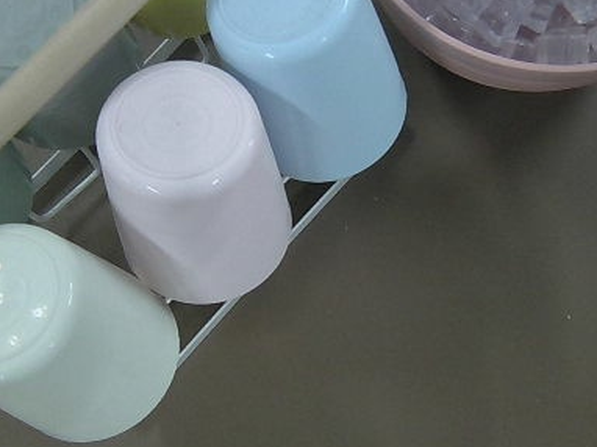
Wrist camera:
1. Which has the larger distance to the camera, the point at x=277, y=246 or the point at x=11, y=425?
point at x=11, y=425
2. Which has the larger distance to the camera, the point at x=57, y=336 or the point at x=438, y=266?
point at x=438, y=266
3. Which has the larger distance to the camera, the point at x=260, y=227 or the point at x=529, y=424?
point at x=529, y=424
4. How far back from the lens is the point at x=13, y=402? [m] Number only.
0.252
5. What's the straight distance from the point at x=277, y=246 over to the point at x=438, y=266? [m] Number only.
0.126
